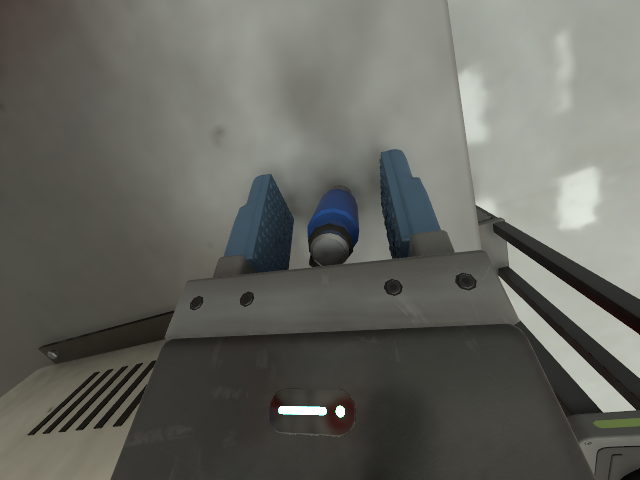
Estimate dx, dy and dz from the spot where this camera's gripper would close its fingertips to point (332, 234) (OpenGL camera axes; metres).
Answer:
(-0.002, -0.026, 0.050)

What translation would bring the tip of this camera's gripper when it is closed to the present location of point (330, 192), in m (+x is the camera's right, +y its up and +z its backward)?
(0.000, -0.003, 0.010)

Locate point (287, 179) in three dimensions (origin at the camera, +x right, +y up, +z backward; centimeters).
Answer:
(-2.1, 3.9, -14.8)

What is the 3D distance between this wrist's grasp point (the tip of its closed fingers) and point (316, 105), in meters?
0.048

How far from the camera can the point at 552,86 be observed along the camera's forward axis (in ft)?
2.624

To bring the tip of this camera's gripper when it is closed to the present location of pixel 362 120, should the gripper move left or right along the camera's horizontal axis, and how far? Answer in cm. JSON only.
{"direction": "right", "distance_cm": 1.8}

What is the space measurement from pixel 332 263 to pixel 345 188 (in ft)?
0.229

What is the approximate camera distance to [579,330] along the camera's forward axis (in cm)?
41.5

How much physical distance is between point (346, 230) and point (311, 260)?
2.9 cm

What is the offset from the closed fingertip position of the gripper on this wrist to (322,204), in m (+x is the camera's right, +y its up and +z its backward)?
(-0.005, -0.012, 0.026)

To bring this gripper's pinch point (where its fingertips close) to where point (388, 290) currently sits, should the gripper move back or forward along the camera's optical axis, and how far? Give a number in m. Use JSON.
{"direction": "back", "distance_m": 0.067}

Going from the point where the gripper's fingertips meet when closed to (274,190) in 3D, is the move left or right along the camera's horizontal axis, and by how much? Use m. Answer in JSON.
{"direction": "left", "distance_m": 0.030}

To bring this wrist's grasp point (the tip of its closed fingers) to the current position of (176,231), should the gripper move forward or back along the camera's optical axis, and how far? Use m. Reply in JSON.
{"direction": "forward", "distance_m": 0.047}

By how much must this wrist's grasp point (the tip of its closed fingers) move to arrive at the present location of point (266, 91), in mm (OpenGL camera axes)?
(-36, 56, 0)

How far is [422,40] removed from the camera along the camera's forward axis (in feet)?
0.364

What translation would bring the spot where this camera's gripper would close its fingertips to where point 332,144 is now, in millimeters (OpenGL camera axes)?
(2, 29, -7)

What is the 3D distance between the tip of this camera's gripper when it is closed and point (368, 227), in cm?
4.2

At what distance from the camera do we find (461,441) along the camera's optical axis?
0.041 m

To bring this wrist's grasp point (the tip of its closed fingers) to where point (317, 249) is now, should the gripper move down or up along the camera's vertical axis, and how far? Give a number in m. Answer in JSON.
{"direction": "down", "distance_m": 0.031}
